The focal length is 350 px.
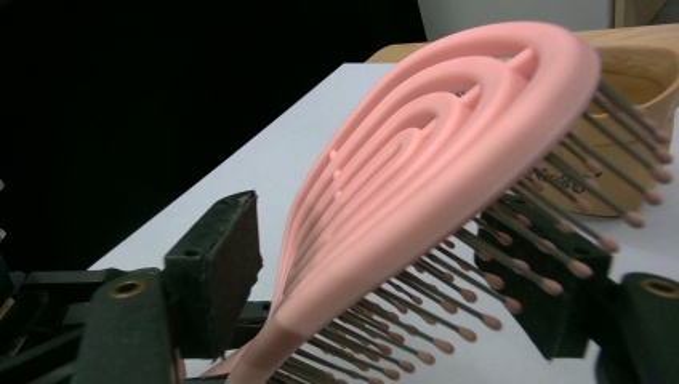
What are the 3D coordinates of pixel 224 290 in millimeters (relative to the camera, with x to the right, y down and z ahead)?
(-30, 26, 93)

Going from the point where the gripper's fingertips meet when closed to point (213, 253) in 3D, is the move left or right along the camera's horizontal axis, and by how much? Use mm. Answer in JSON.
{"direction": "left", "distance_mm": 40}

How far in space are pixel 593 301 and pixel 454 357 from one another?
0.13m

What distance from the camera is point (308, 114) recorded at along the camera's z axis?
513 mm

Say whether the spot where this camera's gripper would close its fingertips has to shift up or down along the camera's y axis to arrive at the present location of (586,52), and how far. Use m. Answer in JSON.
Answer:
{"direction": "up", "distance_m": 0.024}

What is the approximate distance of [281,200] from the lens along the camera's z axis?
37.8cm

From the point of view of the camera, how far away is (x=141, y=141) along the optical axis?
3.429 feet

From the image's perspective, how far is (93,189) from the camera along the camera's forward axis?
1.00 metres

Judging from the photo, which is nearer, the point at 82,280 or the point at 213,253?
the point at 213,253

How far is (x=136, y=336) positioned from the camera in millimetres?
67

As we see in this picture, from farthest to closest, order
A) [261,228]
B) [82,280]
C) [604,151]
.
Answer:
[261,228] > [604,151] > [82,280]

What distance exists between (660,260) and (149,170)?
118.8 cm

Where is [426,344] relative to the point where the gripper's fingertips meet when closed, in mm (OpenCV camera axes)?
(42, 82, 88)

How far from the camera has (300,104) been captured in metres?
0.55

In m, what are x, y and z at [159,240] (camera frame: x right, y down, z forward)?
(-0.221, 0.061, 0.427)

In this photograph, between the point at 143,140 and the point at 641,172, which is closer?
the point at 641,172

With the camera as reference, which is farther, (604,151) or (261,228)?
(261,228)

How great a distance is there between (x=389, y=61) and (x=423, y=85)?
541 mm

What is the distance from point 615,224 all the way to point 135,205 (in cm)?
120.0

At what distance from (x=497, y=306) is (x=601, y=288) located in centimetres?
13.8

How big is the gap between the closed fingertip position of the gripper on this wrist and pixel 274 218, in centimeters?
25.8

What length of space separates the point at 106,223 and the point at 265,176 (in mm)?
881

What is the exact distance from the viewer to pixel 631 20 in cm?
114.7

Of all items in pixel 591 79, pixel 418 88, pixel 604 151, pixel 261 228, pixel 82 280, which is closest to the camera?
pixel 591 79

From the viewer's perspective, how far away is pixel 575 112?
0.04m

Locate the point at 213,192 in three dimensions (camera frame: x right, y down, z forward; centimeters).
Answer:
(-16.5, 0.2, 45.9)

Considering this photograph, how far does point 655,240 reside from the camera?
18.7 cm
